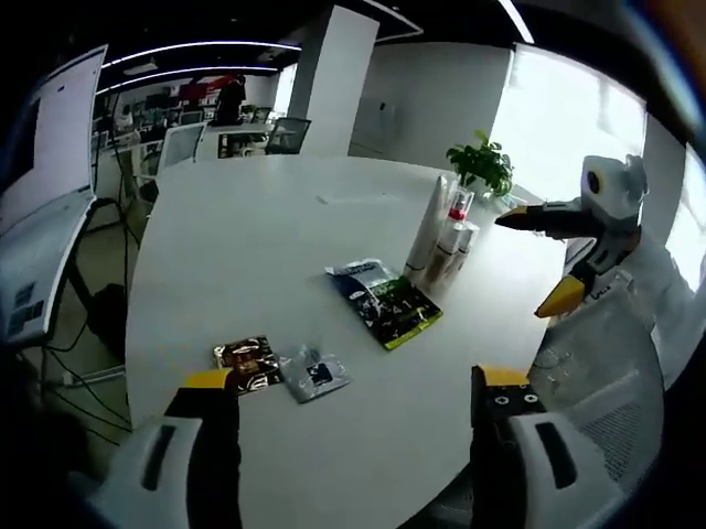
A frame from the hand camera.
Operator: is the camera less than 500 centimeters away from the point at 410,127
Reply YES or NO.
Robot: YES.
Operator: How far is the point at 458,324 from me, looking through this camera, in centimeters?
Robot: 32.1 centimeters.
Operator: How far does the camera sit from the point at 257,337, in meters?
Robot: 0.238 meters.
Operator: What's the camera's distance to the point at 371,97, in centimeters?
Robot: 303.5 centimeters.
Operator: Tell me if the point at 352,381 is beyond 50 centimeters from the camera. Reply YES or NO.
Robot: NO.
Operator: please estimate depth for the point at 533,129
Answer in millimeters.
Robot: 1648 millimeters.
